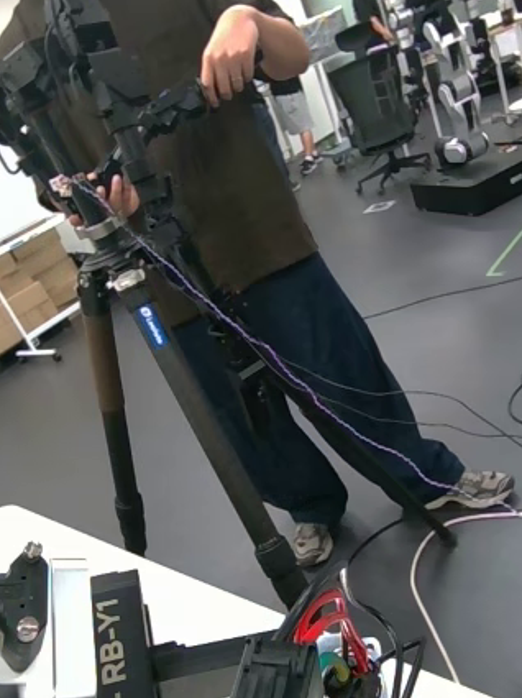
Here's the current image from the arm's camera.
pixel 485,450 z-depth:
6.1 feet
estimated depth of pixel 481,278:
9.6 feet
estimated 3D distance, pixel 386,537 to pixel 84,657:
5.4 feet
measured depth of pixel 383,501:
6.0 feet
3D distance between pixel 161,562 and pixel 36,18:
5.0 feet
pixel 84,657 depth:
0.5 feet
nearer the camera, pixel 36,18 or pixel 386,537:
Pixel 36,18
